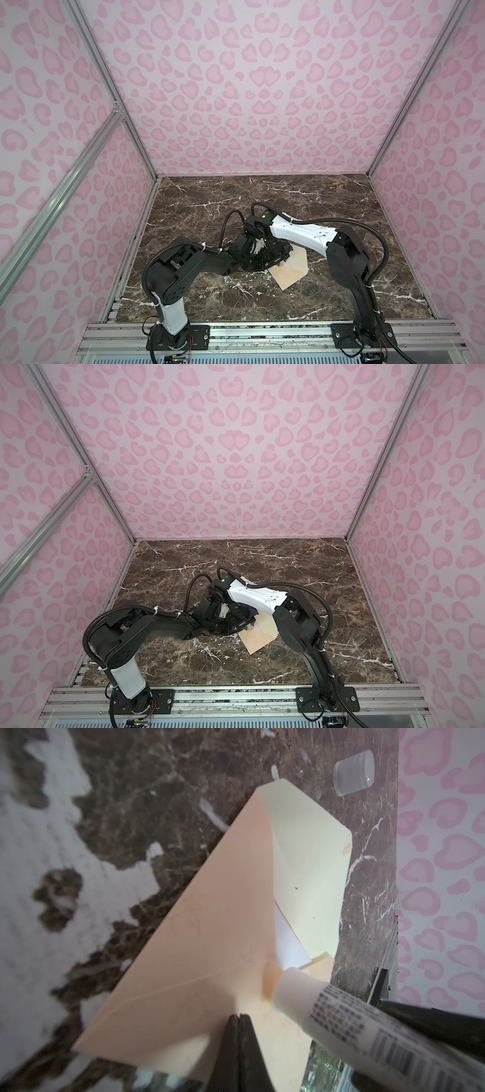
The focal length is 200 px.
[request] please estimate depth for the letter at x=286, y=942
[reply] approx. 12.8 centimetres
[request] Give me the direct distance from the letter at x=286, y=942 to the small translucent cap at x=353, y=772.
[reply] approx. 14.3 centimetres
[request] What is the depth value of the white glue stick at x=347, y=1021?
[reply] approx. 8.2 centimetres
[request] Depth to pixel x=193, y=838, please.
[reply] approx. 7.6 centimetres
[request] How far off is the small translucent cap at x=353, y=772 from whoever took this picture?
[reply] approx. 16.6 centimetres
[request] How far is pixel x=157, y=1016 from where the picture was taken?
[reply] approx. 6.9 centimetres
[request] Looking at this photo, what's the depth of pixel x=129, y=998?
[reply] approx. 6.2 centimetres
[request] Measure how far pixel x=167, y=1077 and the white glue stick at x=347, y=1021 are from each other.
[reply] approx. 7.2 centimetres
